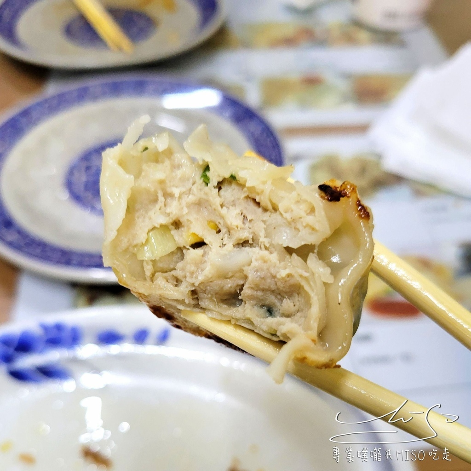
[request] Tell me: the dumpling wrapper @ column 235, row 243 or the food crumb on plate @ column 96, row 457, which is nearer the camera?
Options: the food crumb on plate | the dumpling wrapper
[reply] the dumpling wrapper
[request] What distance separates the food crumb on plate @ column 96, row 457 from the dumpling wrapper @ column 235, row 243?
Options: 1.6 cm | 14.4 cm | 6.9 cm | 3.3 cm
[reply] 6.9 cm
